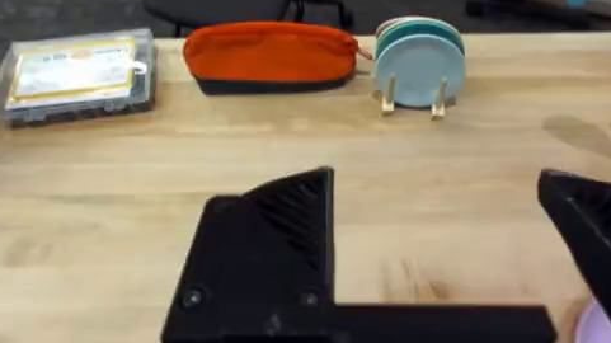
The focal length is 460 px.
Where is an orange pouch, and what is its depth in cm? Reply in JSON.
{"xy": [272, 53], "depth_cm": 61.5}
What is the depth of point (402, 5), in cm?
199.0
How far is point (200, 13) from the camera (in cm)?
140.2
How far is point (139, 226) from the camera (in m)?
0.56
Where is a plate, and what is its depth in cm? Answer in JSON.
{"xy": [595, 339], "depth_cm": 48.0}
